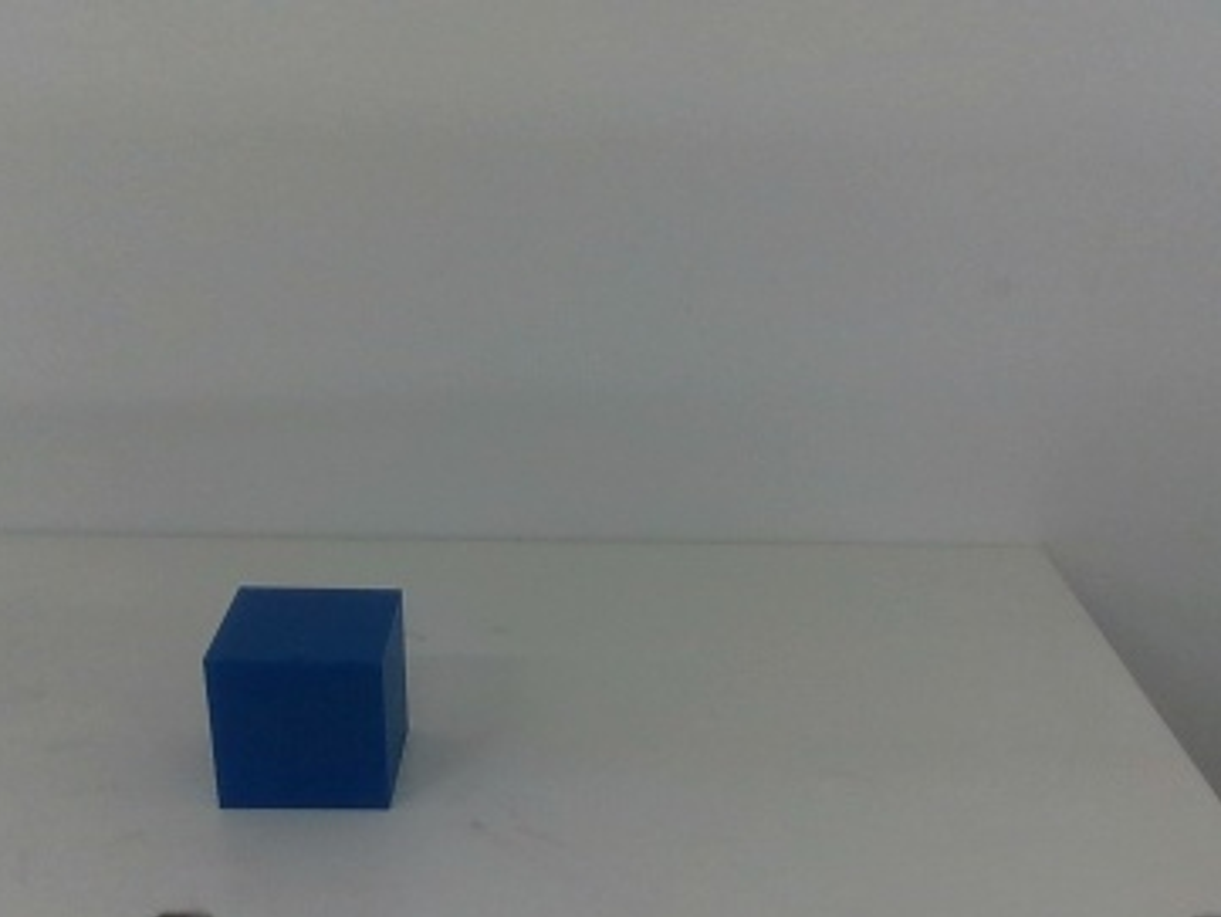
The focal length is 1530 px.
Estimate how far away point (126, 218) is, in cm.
60.6
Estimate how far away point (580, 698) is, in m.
0.539
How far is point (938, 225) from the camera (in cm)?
61.7
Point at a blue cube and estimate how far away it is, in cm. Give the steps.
Position in the image: (306, 691)
Edges: (304, 590), (304, 807)
Apparent size = 807 - 590 = 217 px
Physical size ≈ 6.7 cm
Depth = focal length * physical size / apparent size = 1530 * 6.7 / 217 = 47.2 cm
